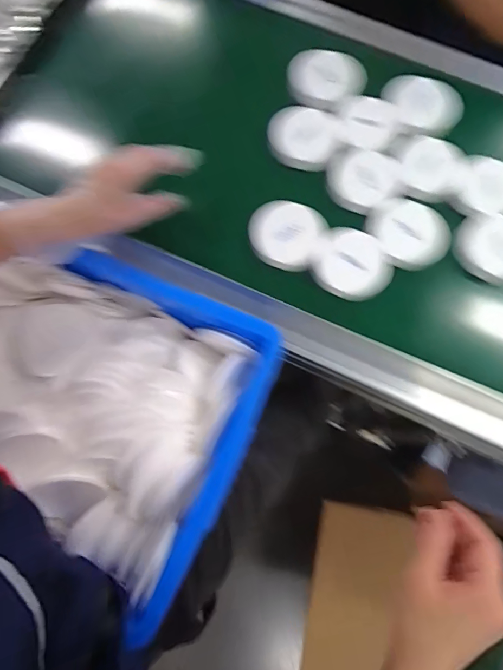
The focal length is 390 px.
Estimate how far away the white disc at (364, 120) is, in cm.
49.0
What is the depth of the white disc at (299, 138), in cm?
49.0
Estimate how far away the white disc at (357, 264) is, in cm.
44.6
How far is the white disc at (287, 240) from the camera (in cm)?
45.0
